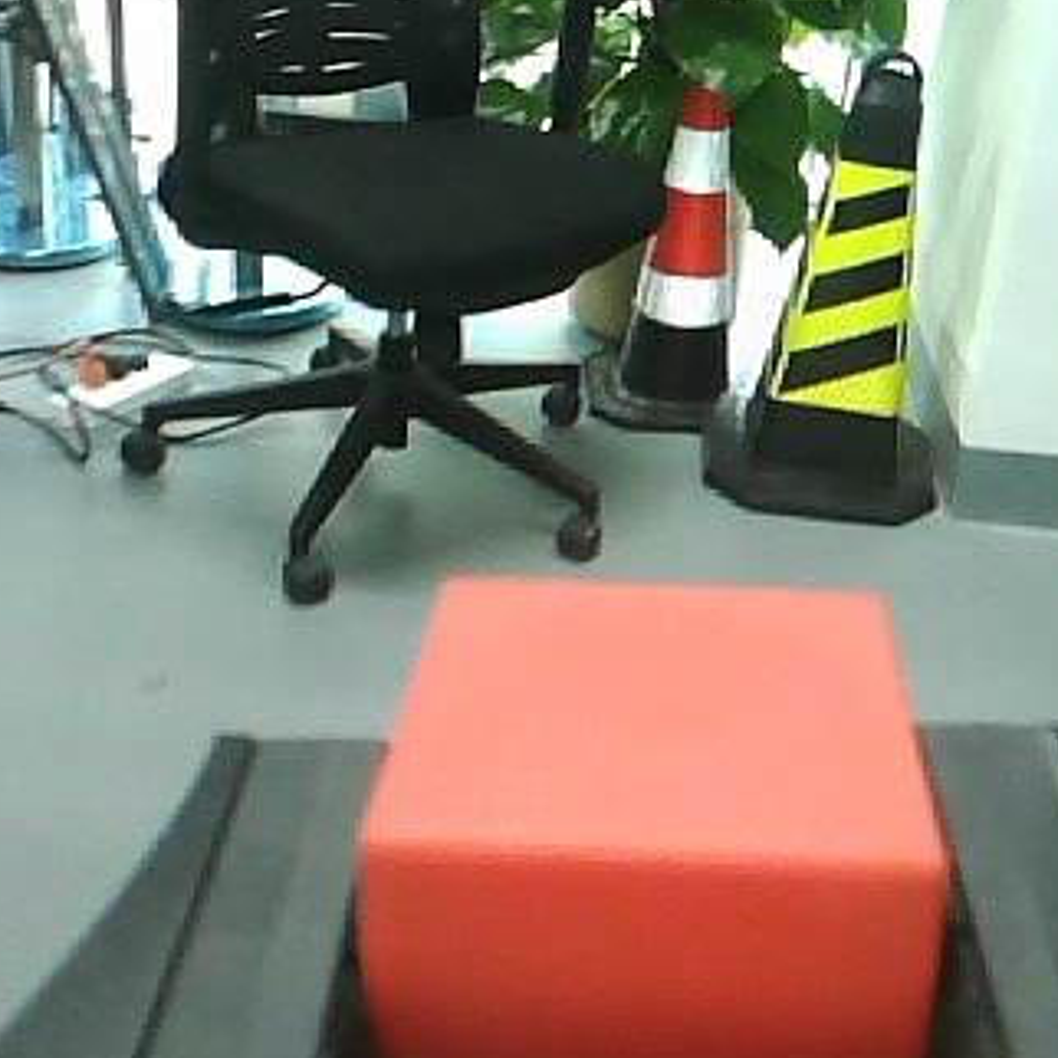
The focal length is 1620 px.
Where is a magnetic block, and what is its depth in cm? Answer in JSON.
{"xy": [655, 875], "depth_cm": 8.2}
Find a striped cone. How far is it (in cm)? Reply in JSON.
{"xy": [665, 382], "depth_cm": 249.4}
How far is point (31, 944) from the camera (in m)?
1.440
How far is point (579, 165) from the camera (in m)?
2.060
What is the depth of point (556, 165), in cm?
206.0
